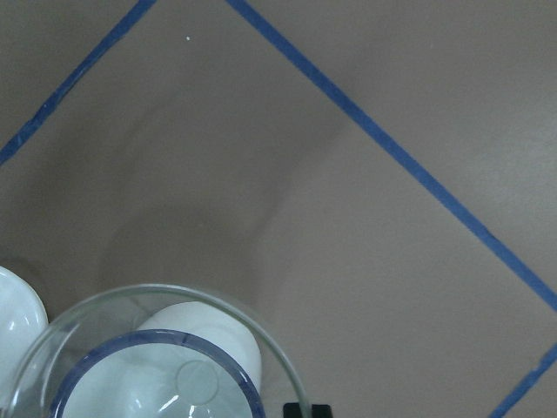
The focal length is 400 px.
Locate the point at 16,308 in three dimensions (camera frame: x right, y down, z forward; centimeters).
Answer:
(-18.5, 6.9, 28.5)

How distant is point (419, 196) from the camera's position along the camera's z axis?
0.969 feet

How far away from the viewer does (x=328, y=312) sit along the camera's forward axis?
0.970ft

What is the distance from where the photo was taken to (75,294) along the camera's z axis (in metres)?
0.294

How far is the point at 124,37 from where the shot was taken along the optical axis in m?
0.293

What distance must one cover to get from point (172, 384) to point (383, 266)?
0.167m

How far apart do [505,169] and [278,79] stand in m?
0.179

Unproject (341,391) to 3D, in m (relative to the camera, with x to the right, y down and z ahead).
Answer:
(0.046, 0.133, 0.296)

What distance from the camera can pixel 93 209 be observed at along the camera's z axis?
11.56 inches

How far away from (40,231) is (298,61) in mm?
225

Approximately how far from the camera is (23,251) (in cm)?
29.3

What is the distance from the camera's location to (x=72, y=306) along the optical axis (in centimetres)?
29.3

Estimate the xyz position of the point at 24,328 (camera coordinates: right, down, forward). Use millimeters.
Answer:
(-179, 83, 285)

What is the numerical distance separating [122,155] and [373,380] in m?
0.246

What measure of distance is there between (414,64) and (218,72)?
0.143 meters

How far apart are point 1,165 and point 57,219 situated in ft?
0.186

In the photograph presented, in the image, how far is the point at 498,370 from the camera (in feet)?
0.975

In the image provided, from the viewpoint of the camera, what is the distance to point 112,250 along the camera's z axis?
0.965 ft
